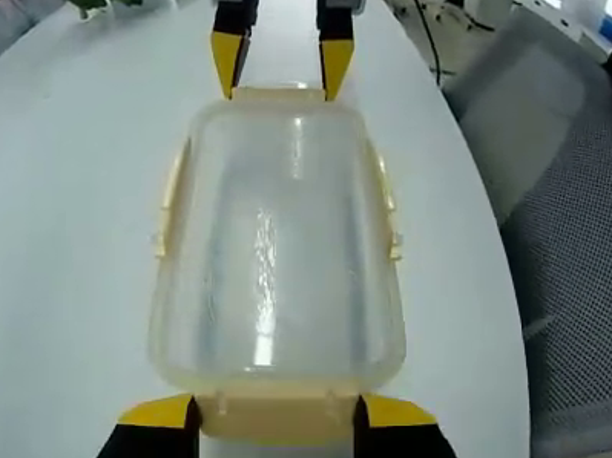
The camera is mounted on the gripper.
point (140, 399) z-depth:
17.3 cm
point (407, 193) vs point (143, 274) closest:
point (143, 274)
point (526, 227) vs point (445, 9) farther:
point (445, 9)
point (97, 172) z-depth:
28.1 cm
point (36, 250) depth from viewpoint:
22.9 cm
